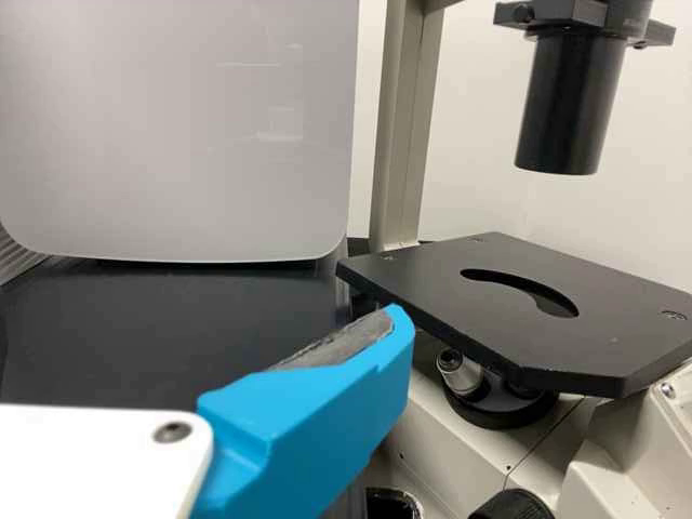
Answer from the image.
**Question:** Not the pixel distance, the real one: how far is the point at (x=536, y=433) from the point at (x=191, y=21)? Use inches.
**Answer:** 16.0 in.

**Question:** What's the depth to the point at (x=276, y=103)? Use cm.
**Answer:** 39.4 cm.

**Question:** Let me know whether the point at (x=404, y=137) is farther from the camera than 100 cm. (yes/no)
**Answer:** No.

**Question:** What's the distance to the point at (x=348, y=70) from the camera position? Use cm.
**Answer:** 38.3 cm.

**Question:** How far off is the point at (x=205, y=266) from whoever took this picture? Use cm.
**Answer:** 48.9 cm.

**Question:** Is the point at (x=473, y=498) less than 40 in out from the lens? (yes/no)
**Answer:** Yes.

